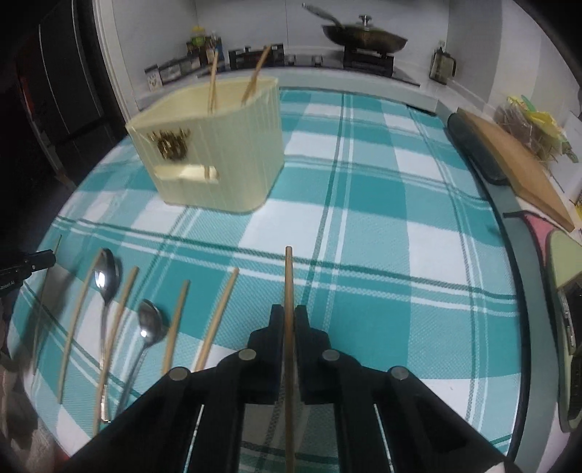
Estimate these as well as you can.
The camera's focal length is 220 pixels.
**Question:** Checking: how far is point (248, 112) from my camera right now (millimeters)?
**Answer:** The depth is 165 mm.

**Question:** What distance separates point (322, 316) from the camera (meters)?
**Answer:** It's about 0.183 m away.

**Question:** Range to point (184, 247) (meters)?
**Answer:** 0.231 m or so.

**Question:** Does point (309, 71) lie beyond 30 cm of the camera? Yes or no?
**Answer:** yes

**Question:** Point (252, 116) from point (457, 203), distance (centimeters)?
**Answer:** About 29.2 cm, straight-line.

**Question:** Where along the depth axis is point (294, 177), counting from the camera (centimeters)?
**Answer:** 28.3 cm, roughly.

